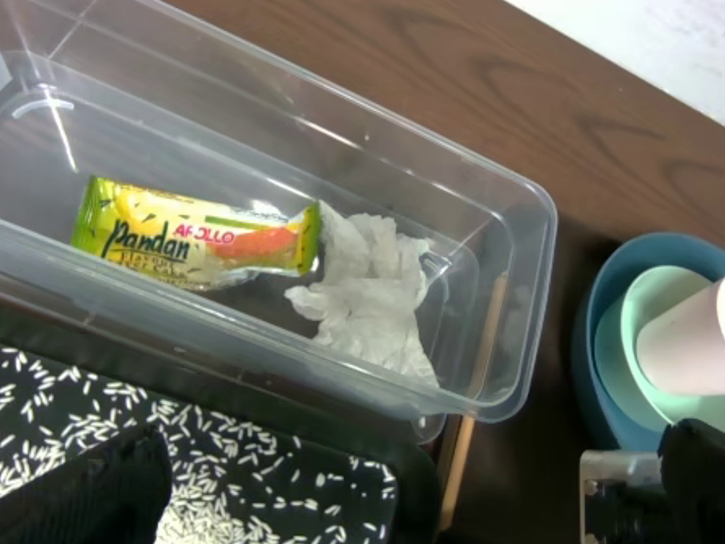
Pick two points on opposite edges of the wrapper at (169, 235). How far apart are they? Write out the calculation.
Actual size ≈ 12.6 cm
Opposite edges: (75, 224), (314, 254)
Apparent size = √((314 − 75)² + (254 − 224)²) = 241 px
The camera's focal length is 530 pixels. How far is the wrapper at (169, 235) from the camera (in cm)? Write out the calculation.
Distance = focal length × actual size / apparent size = 530 × 12.6 / 241 = 27.7 cm
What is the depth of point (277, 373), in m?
0.292
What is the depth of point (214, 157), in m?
0.339
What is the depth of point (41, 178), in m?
0.299
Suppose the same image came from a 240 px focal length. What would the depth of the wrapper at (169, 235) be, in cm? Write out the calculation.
Distance = focal length × actual size / apparent size = 240 × 12.6 / 241 = 12.5 cm
